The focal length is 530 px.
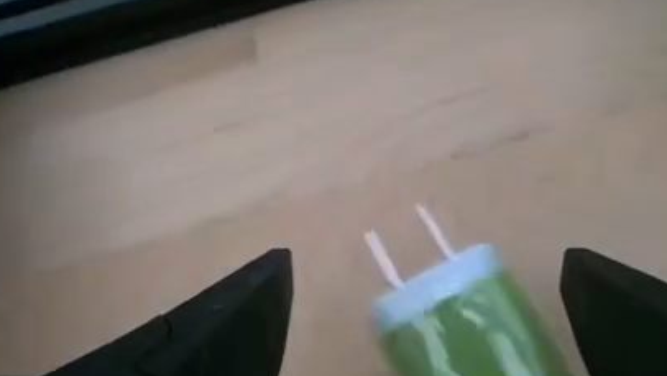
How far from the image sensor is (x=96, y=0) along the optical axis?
0.510 ft

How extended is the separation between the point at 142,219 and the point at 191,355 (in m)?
0.086

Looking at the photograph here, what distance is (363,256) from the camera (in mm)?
130

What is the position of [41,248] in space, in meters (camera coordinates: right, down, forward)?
(-0.076, 0.016, 0.146)

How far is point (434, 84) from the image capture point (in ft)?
0.479

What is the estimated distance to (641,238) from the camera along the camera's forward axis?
121 mm

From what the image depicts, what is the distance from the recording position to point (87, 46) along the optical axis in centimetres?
16.7

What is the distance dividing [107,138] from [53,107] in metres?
0.023

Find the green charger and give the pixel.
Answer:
[478, 348]

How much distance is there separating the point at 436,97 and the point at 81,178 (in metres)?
0.100

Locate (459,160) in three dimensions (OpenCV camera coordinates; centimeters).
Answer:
(3.3, -0.7, 13.6)

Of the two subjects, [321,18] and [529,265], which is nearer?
[529,265]

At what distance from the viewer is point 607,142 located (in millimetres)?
131

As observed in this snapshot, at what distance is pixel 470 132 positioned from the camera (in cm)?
13.8

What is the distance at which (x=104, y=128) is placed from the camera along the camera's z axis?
0.518 feet

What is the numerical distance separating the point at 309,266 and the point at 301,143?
0.034 m

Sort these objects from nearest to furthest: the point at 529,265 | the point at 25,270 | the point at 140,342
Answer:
the point at 140,342
the point at 529,265
the point at 25,270

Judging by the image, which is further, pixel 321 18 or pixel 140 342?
pixel 321 18
